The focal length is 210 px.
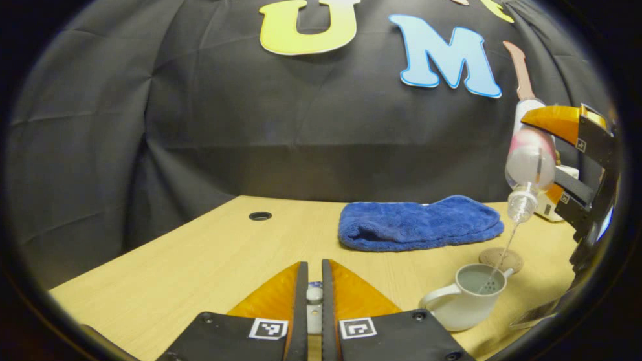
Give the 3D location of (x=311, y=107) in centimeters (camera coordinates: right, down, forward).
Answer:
(-2.6, -23.6, 55.8)

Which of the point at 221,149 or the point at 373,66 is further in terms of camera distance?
the point at 221,149

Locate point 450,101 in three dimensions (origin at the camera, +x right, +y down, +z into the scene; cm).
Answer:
(39.7, -26.4, 49.6)

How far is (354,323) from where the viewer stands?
6.4 centimetres

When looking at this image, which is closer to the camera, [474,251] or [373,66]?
[474,251]

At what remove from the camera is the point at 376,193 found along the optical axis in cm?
60.0

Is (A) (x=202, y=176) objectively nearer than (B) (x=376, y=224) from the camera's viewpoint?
No

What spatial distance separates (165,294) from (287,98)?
592 millimetres

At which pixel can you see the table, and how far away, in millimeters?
[189, 264], 254 millimeters

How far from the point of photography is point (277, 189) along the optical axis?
64.5 cm

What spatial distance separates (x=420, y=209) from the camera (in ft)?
1.433

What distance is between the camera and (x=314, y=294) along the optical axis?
0.311 ft

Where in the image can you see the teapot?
(467, 297)

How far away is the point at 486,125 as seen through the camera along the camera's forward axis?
490 mm

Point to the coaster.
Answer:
[500,259]

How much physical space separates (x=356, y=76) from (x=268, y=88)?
0.858 ft

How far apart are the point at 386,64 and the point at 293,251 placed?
1.975 feet

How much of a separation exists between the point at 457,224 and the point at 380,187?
27.7cm

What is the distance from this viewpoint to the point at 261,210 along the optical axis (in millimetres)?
541

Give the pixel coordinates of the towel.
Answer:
(419, 224)

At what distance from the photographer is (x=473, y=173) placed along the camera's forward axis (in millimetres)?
536
